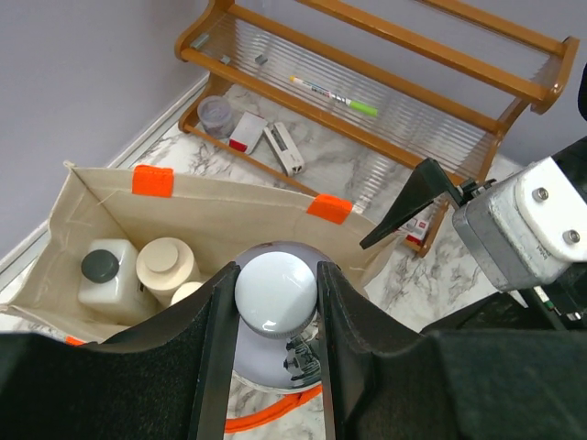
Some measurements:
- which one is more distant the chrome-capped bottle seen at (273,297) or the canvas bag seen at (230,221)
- The canvas bag
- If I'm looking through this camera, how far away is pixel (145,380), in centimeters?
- 5.1 cm
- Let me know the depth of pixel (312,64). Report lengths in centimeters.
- 57.5 cm
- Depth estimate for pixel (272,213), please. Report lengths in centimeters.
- 39.4 cm
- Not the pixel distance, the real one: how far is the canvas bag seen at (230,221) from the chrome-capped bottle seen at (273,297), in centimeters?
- 30.4 cm
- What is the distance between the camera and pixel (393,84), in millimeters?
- 555 mm
